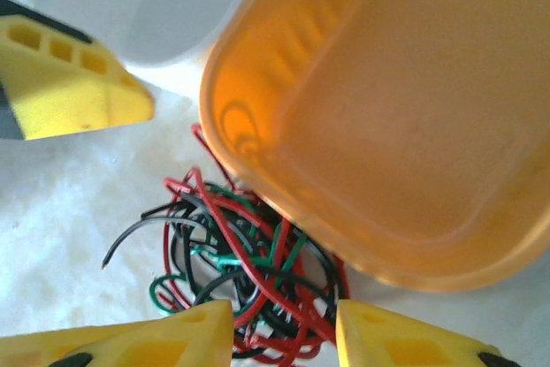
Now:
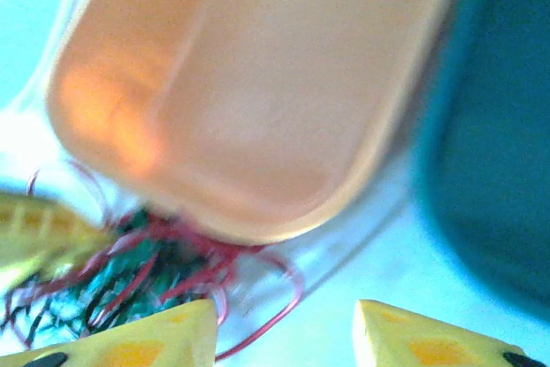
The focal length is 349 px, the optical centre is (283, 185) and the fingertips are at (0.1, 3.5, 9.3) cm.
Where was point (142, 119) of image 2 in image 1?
[272, 113]
